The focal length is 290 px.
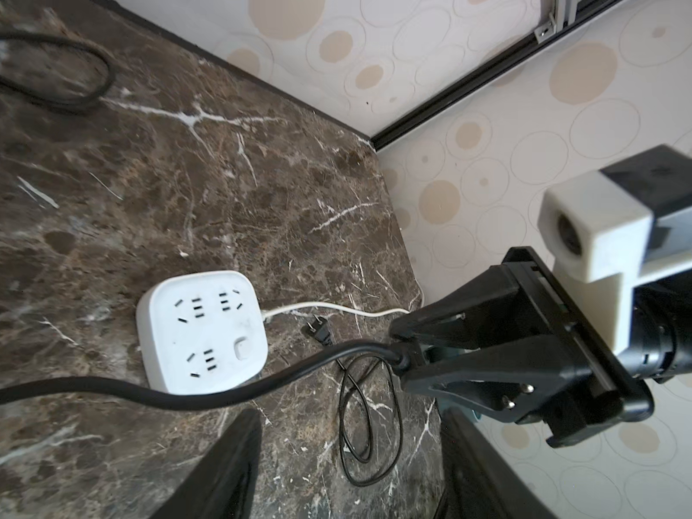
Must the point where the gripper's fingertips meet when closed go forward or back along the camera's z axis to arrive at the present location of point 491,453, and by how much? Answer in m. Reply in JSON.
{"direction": "back", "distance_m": 0.023}

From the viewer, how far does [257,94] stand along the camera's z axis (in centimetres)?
43.6

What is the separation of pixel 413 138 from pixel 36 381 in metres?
0.785

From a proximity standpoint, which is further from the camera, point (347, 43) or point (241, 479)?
point (347, 43)

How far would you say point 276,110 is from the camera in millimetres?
461

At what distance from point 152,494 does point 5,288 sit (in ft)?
0.535

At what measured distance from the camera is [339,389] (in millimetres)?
398

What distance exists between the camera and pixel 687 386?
0.527 m

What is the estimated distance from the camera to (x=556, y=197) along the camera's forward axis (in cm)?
11.9

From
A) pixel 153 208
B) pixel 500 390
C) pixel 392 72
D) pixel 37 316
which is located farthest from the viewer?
pixel 392 72

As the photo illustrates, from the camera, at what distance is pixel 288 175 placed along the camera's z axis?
0.440m

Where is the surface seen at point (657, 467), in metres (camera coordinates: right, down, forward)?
(0.607, 0.379, 0.560)

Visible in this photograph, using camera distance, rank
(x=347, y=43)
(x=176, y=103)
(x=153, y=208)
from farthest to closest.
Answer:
(x=347, y=43) > (x=176, y=103) > (x=153, y=208)

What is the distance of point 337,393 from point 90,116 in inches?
14.94

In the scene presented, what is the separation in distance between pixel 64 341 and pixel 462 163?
745 mm

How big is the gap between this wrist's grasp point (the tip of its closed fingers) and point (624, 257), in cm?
11.8

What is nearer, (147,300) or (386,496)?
(147,300)

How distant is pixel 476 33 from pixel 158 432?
73.4 cm

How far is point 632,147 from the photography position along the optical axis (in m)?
0.539

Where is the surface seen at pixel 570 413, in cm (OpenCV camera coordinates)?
(11.7, 7.5, 15.0)

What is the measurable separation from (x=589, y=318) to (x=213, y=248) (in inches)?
12.33

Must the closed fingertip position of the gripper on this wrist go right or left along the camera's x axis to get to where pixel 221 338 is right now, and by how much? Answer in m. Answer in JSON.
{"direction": "left", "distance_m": 0.110}

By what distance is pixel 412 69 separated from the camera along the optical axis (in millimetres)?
593

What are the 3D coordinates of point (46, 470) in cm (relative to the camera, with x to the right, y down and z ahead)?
(-18.1, 12.0, 17.7)

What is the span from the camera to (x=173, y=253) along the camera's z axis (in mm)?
273

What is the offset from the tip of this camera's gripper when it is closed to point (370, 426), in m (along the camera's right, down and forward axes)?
(0.035, 0.178, 0.328)

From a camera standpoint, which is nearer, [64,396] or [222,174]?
[64,396]
